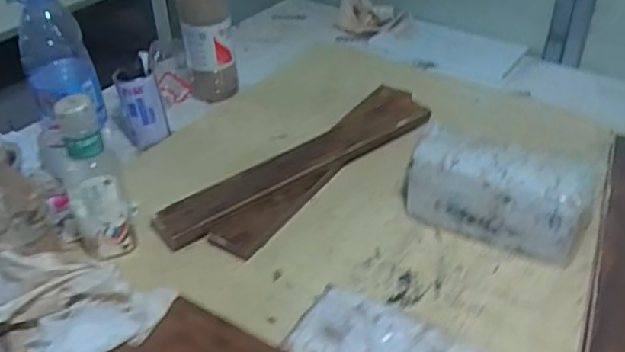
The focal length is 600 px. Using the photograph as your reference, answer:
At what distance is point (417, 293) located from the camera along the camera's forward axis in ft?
2.242

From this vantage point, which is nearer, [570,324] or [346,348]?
[346,348]

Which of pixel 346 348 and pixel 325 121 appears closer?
pixel 346 348

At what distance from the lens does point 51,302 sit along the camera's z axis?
62.4 centimetres

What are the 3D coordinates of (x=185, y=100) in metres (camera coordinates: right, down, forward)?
(-0.222, -0.133, 1.043)

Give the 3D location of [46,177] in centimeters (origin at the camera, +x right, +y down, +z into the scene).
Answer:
(-41.0, 0.2, 91.9)

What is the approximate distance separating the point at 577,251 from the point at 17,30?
90.3 centimetres

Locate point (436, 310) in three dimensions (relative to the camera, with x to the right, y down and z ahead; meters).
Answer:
(0.138, 0.149, 0.663)

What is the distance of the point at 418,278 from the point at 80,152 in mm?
412

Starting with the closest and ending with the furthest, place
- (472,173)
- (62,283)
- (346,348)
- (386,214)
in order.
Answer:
(346,348) → (62,283) → (472,173) → (386,214)

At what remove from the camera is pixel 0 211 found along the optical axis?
591 mm

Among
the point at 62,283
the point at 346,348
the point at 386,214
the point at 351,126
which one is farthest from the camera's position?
the point at 351,126

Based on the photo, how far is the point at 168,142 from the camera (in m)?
0.909

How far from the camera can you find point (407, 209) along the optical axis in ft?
2.561

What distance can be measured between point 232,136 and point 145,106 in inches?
5.41

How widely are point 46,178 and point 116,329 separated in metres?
0.463

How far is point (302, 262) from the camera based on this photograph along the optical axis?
71.8cm

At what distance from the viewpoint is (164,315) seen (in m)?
0.583

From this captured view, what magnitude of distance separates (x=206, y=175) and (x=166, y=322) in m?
0.397

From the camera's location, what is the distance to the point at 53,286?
0.617 meters

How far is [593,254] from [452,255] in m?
0.170

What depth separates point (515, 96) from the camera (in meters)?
1.051
